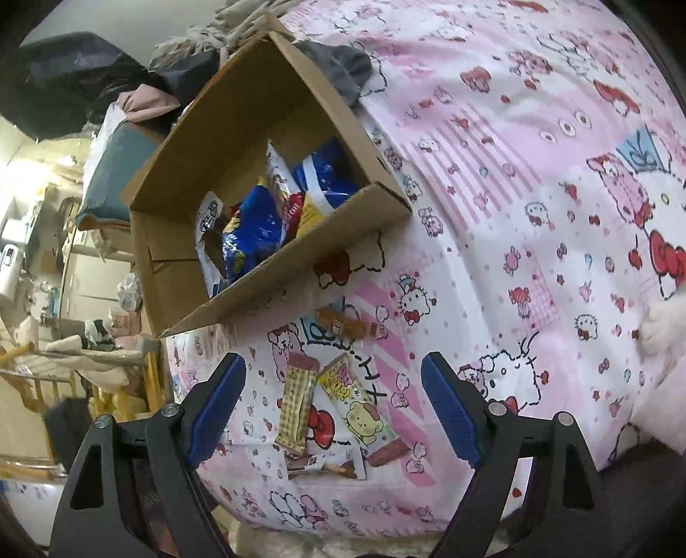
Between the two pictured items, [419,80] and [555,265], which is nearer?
[555,265]

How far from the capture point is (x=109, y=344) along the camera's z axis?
5.327 ft

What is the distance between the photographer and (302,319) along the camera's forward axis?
0.806ft

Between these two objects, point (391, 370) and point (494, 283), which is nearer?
point (494, 283)

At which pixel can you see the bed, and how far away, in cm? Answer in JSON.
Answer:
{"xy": [492, 214], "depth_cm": 15.3}

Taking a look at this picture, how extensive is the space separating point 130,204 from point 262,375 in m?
0.272

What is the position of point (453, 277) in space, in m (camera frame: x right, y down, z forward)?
(0.085, -0.006, 0.171)

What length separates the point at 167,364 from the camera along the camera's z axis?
4.708 ft

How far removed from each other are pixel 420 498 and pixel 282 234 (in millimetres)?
243

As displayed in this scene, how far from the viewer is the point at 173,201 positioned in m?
0.299

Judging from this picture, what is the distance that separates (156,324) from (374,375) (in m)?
0.240

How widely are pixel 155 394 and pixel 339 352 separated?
154.8 cm

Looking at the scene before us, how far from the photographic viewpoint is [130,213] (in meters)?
0.264

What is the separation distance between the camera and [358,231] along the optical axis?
18.9 cm

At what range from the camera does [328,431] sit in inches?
8.10

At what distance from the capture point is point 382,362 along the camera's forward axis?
0.193m

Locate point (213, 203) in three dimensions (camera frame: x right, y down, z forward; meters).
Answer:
(-0.153, -0.106, 0.306)

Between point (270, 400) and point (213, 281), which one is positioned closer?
point (270, 400)
